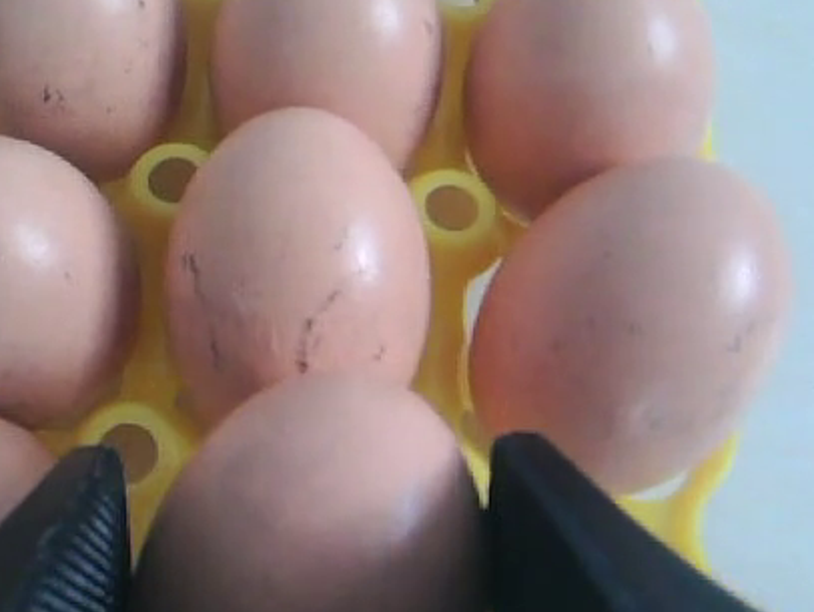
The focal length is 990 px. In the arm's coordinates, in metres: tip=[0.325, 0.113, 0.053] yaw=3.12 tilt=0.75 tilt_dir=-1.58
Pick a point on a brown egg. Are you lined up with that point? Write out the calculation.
Brown egg: pixel (307, 598)
Going straight down, the gripper lands at: (304, 518)
Offset right in the picture ~ -0.001 m
Offset up in the picture ~ -0.010 m
Picture right, in the arm's axes = (cos(yaw), sin(yaw)) = (cos(3.12), sin(3.12)) = (-1.000, 0.022)
Picture up, in the arm's axes = (-sin(yaw), cos(yaw)) = (-0.022, -1.000)
Move = offset right * picture right + offset up * picture up = -0.001 * (-1.000, 0.022) + (-0.010) * (-0.022, -1.000) = (0.001, 0.010) m
New position = tip + move = (0.325, 0.113) + (0.001, 0.010) = (0.326, 0.123) m
Length of the move = sqrt(0.001**2 + 0.010**2) = 0.010 m
Lined up (within 0.02 m)? 0.010 < 0.02, so yes
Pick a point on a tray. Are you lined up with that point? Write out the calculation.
Tray: pixel (163, 179)
Going straight down, the gripper lands at: (304, 518)
Offset right in the picture ~ -0.024 m
Offset up in the picture ~ 0.060 m
Picture right, in the arm's axes = (cos(yaw), sin(yaw)) = (cos(3.12), sin(3.12)) = (-1.000, 0.022)
Picture up, in the arm's axes = (-sin(yaw), cos(yaw)) = (-0.022, -1.000)
Move = offset right * picture right + offset up * picture up = -0.024 * (-1.000, 0.022) + 0.060 * (-0.022, -1.000) = (0.023, -0.061) m
New position = tip + move = (0.325, 0.113) + (0.023, -0.061) = (0.348, 0.052) m
Length of the move = sqrt(0.023**2 + (-0.061)**2) = 0.065 m
Lined up (within 0.02 m)? 0.065 >= 0.02, so no
